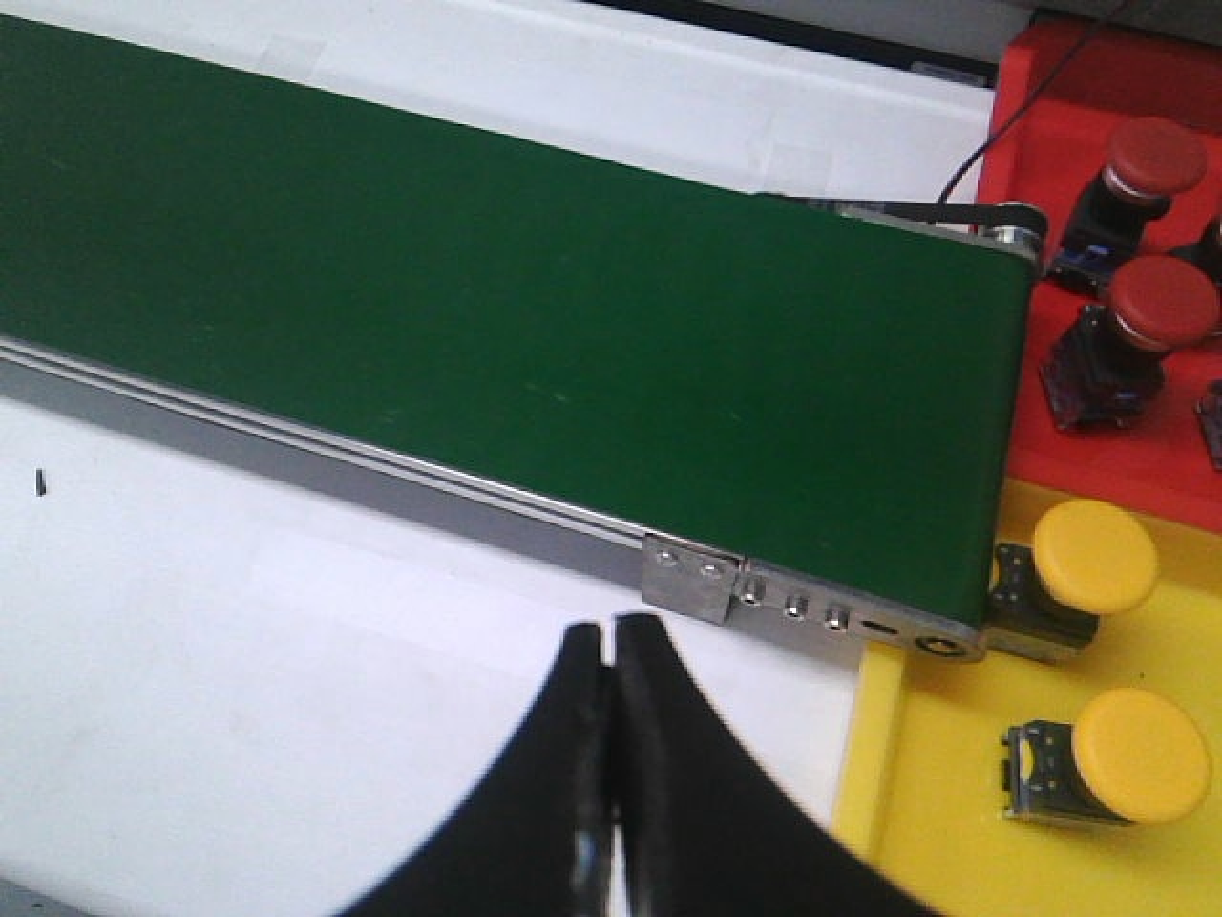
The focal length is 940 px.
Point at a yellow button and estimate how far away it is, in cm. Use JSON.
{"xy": [1138, 749], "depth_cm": 27.2}
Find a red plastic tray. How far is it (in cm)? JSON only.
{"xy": [1152, 467], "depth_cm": 39.4}
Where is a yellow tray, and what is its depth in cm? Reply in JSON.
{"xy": [923, 801], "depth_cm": 33.8}
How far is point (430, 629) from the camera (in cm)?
37.1
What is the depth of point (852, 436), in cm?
32.8
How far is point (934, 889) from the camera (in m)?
0.325
